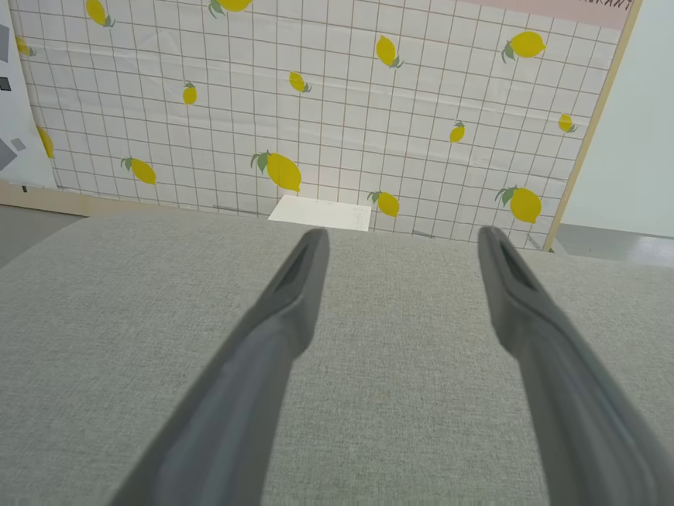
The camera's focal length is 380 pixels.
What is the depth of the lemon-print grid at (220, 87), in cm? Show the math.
True size ≈ 123.6 cm
Edges: (23, 63), (584, 133)
Size in the image = sqrt((584 - 23)^2 + (133 - 63)^2) = 565 px
Distance from the camera = focal length * true size / size in the image = 380 * 123.6 / 565 = 83.1 cm
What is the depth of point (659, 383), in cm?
26.2
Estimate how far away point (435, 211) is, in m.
0.929
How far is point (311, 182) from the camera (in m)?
0.901
